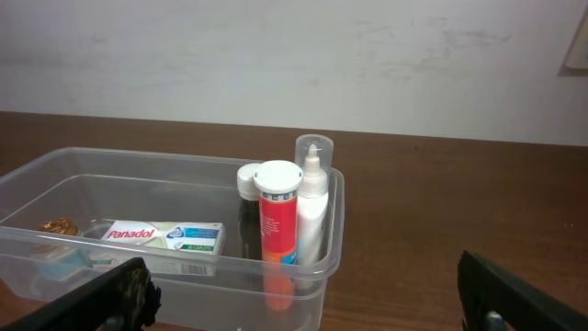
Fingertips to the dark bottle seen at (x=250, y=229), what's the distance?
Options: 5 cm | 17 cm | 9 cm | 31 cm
17 cm
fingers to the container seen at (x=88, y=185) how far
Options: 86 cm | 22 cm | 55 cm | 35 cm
35 cm
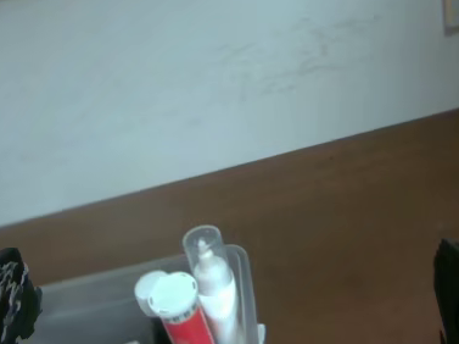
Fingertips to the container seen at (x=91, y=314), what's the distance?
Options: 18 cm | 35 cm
35 cm
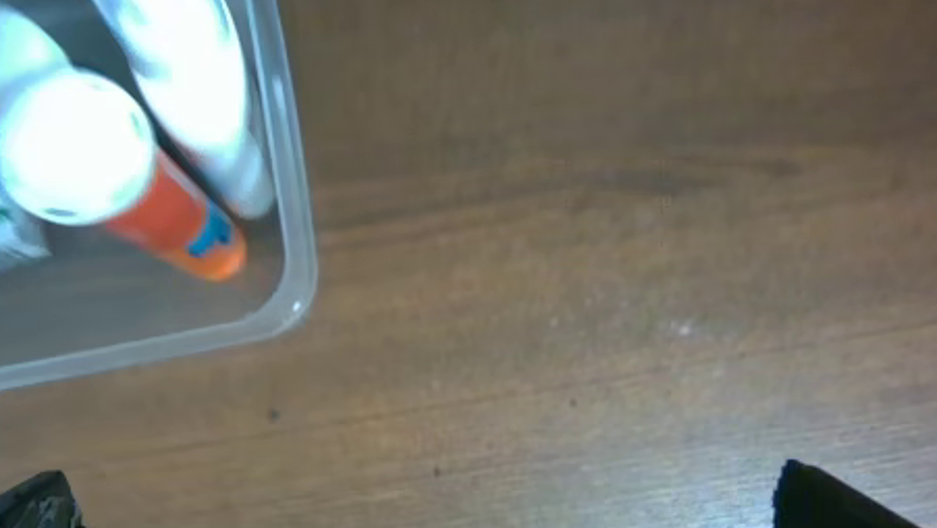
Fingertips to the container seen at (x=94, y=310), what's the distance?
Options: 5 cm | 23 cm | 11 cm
23 cm
